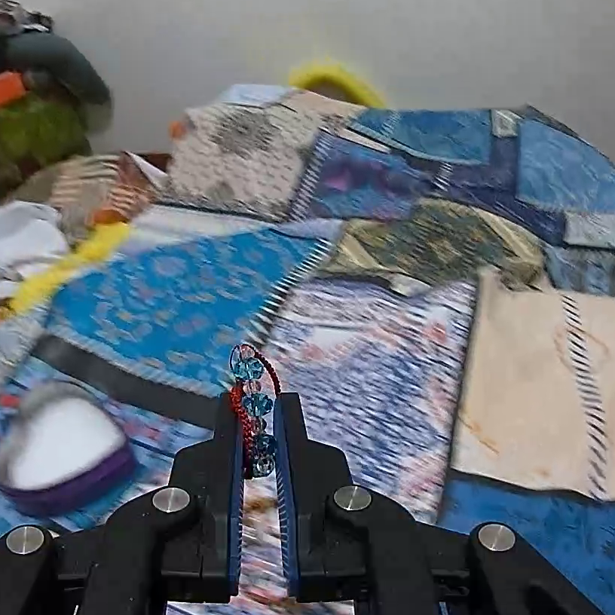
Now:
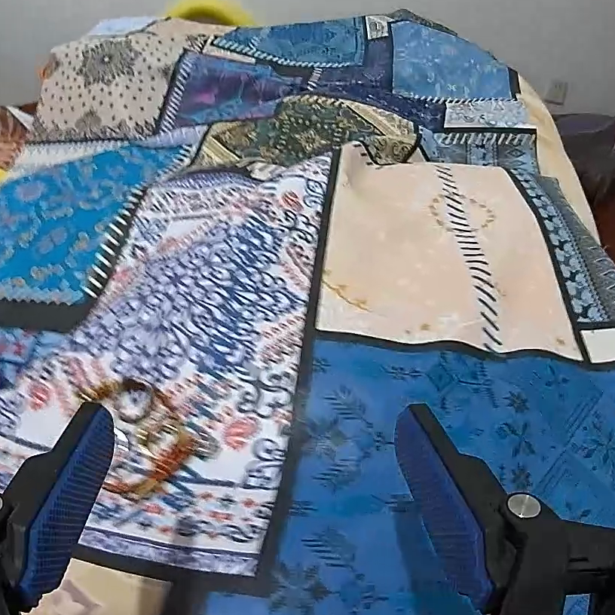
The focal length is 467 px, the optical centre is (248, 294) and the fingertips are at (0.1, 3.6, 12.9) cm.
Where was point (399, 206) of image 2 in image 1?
[528, 340]
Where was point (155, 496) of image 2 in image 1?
[299, 611]
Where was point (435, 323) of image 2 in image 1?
[551, 468]
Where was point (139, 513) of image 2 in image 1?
out of view
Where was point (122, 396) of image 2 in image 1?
[270, 511]
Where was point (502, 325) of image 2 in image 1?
[607, 473]
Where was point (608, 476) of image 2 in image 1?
out of view
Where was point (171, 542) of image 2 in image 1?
out of view
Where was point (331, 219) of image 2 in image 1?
[473, 355]
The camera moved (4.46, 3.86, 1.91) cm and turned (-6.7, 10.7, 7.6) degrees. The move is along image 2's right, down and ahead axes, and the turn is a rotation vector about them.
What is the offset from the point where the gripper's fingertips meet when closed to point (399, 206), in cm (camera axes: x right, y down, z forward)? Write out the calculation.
Match in image 1: (528, 340)
Lens distortion: too large to triangulate
Depth ≈ 33.7 cm
Right of the camera ≈ 11.4 cm
Down from the camera ≈ -6.7 cm
From the fingertips = (right, down, depth) − fingertips = (11.4, -6.7, 33.7) − (0.1, 3.6, 12.9) = (11.3, -10.3, 20.8) cm
Between the fingers? no
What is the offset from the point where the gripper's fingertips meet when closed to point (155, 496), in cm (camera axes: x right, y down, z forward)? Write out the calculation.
Match in image 1: (299, 611)
Lens distortion: too large to triangulate
Depth ≈ 17.7 cm
Right of the camera ≈ -3.8 cm
Down from the camera ≈ 8.3 cm
From the fingertips = (right, down, depth) − fingertips = (-3.8, 8.3, 17.7) − (0.1, 3.6, 12.9) = (-3.9, 4.7, 4.8) cm
Between the fingers? no
